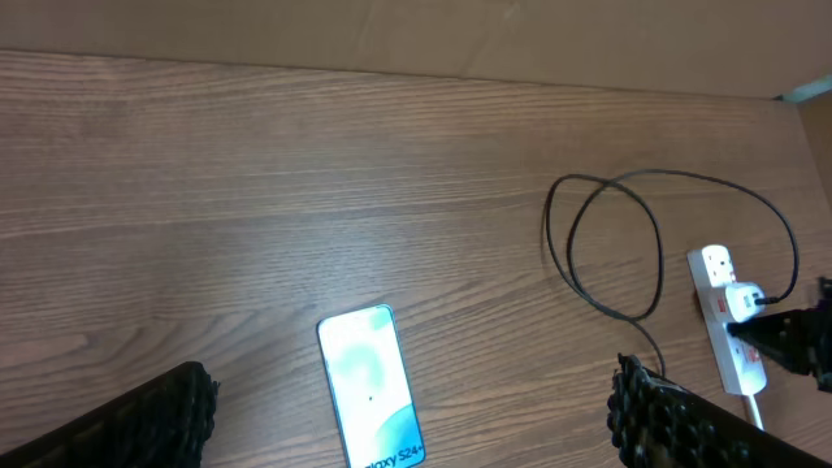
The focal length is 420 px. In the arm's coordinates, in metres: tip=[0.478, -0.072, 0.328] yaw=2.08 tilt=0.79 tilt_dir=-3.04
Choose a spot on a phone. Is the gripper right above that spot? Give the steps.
Phone: at (356, 333)
Spot straight below the gripper: (282, 350)
Offset right in the picture ≈ 0.068 m
Offset up in the picture ≈ 0.017 m
Picture right, in the arm's axes = (cos(yaw), sin(yaw)) = (cos(2.08), sin(2.08)) = (-0.487, 0.873)
Picture up, in the arm's axes = (-sin(yaw), cos(yaw)) = (-0.873, -0.487)
Move = offset right * picture right + offset up * picture up = 0.068 * (-0.487, 0.873) + 0.017 * (-0.873, -0.487) = (-0.048, 0.051) m
New position = tip + move = (0.478, -0.072) + (-0.048, 0.051) = (0.430, -0.021) m
Distance to move = sqrt((-0.048)^2 + 0.051^2) = 0.070 m
Lined up (within 0.02 m)? 0.070 >= 0.02, so no
